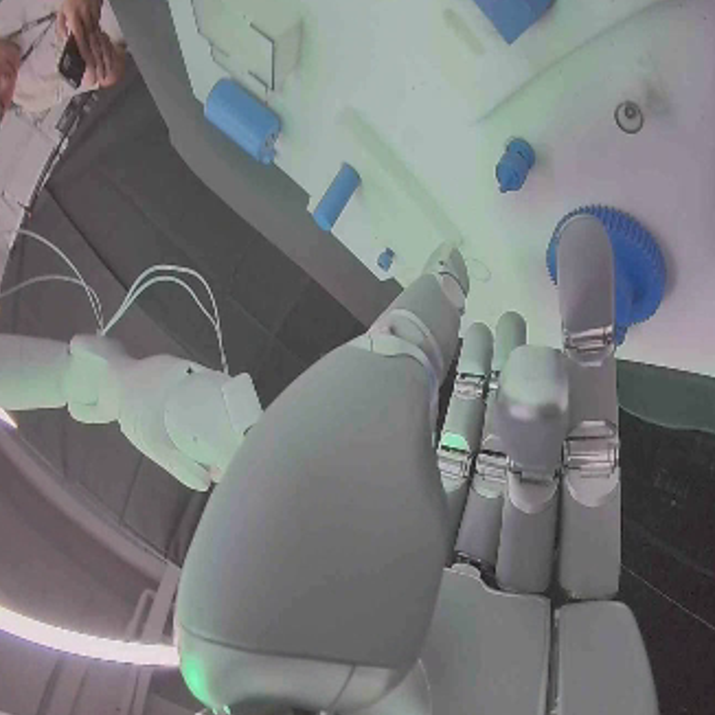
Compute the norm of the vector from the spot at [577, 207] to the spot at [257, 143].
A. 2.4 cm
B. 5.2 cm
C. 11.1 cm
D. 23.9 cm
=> D
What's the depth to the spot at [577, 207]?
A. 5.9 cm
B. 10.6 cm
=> B
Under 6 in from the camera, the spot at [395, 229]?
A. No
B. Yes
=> A
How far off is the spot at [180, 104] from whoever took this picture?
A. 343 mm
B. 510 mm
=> A
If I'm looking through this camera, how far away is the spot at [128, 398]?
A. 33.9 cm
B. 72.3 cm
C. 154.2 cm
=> A
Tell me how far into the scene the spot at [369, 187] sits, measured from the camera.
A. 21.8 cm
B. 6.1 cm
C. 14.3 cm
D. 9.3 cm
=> A
